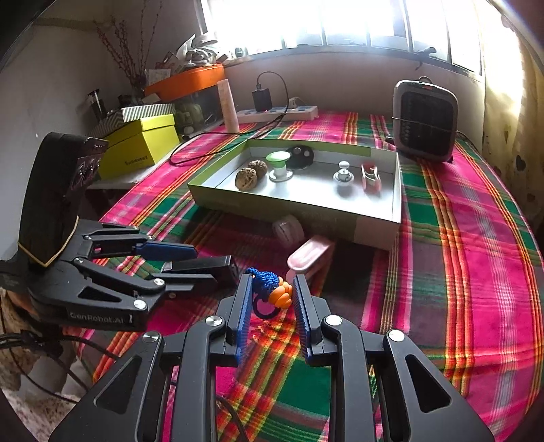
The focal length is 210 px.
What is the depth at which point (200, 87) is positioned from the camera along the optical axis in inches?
20.07

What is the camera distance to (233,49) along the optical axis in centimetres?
54.7

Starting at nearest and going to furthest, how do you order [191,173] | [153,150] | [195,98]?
[191,173], [153,150], [195,98]

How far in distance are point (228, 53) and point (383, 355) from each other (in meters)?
0.841

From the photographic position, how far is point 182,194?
0.306m

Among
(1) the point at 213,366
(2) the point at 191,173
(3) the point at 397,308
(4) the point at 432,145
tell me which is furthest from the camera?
(2) the point at 191,173

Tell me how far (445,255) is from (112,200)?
1066mm

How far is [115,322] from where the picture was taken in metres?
0.079

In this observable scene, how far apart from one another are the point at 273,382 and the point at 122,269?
0.712 ft

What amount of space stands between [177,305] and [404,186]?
0.297 m

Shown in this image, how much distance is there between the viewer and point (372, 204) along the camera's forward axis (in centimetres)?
21.5

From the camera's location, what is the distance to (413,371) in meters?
0.048

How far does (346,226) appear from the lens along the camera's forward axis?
172 millimetres

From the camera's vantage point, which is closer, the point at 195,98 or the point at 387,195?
the point at 387,195

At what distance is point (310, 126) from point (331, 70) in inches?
10.74

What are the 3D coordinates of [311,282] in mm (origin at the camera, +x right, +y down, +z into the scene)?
(34, 44, 164)

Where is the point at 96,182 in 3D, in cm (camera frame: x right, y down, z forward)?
(-61.8, -16.3, 53.7)

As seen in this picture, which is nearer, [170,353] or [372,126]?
[170,353]

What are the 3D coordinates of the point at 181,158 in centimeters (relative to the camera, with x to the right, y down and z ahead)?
(-20.3, -15.7, 42.7)

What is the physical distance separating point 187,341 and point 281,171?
0.810ft

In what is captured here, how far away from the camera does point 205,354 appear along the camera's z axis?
60mm

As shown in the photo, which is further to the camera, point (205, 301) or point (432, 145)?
point (432, 145)

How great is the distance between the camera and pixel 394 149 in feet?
1.009
